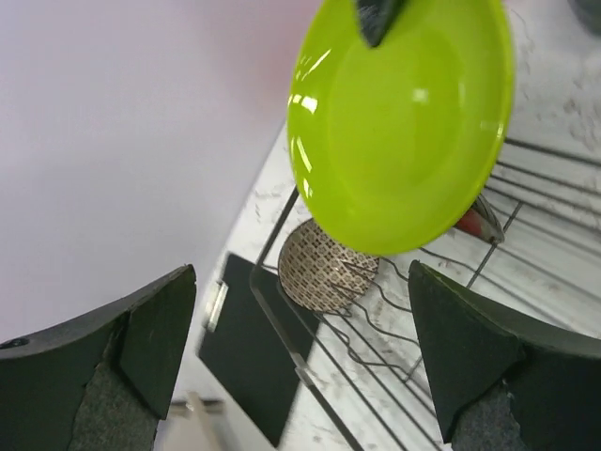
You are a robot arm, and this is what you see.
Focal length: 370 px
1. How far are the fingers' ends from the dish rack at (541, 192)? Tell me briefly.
The dish rack at (541, 192) is 303 millimetres away.
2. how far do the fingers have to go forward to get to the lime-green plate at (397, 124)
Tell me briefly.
Something like 92 millimetres.
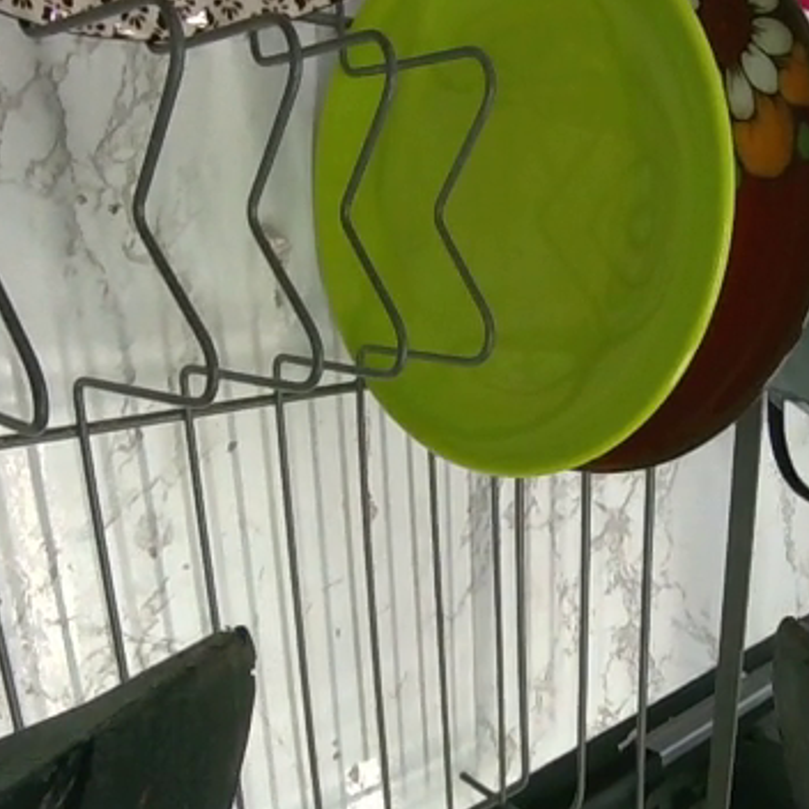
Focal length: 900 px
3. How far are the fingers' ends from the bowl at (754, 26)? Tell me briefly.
The bowl at (754, 26) is 180 millimetres away.
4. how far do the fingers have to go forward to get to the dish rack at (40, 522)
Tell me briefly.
Something like 87 millimetres.
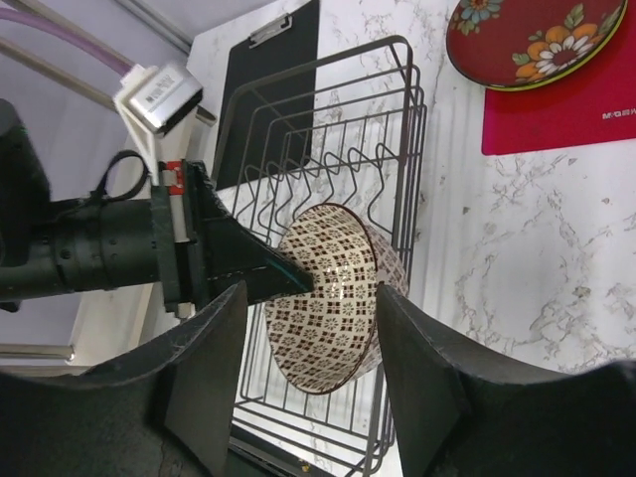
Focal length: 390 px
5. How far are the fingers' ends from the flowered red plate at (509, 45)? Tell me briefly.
The flowered red plate at (509, 45) is 399 millimetres away.
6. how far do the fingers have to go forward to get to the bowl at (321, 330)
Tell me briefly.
Something like 51 millimetres.
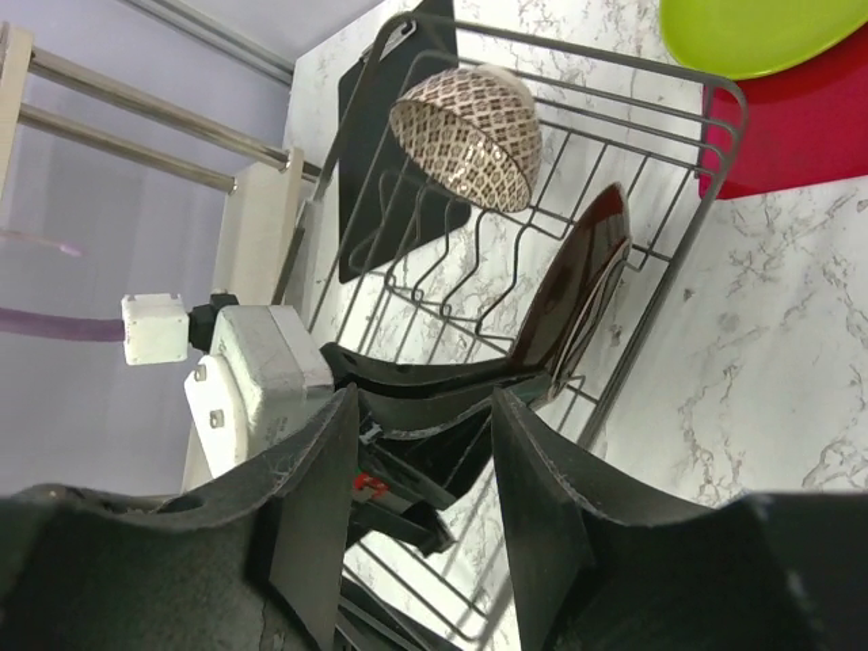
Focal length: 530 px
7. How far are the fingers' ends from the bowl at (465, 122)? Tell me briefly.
The bowl at (465, 122) is 238 millimetres away.
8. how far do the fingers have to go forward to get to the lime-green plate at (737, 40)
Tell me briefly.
Something like 288 millimetres.
